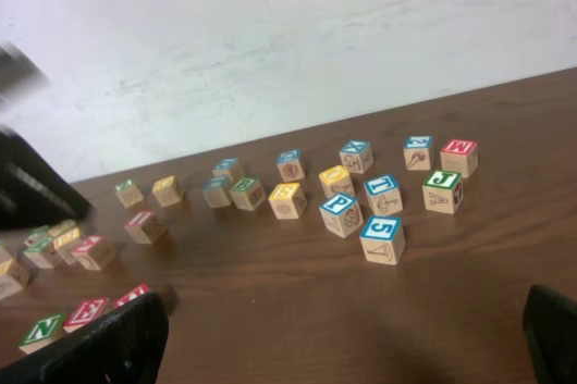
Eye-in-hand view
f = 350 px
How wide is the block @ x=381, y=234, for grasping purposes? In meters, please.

0.038

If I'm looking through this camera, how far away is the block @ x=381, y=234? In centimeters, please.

30.3

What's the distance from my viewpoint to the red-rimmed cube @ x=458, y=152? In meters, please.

0.376

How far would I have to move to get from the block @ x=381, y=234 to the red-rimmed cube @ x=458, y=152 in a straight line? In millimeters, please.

141

